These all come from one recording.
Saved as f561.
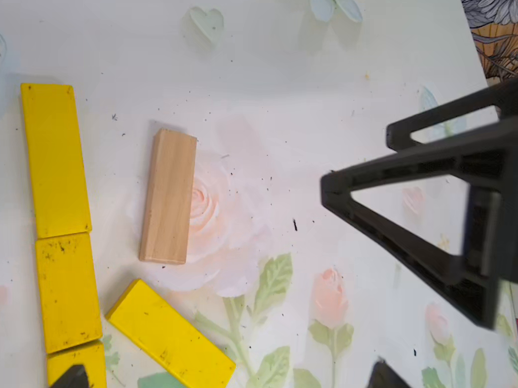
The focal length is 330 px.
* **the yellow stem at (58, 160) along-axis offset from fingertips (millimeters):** 130
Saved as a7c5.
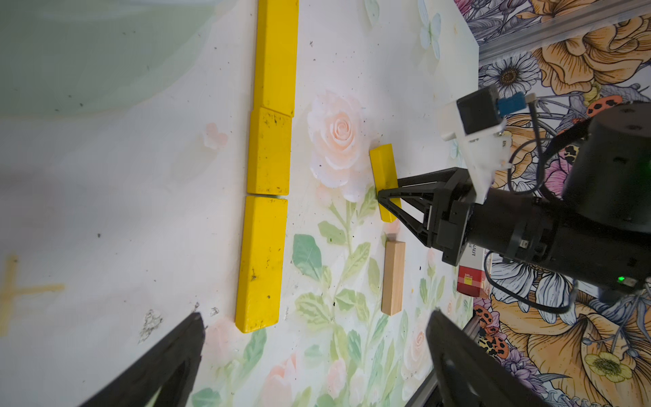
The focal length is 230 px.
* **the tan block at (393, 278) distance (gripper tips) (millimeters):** 224
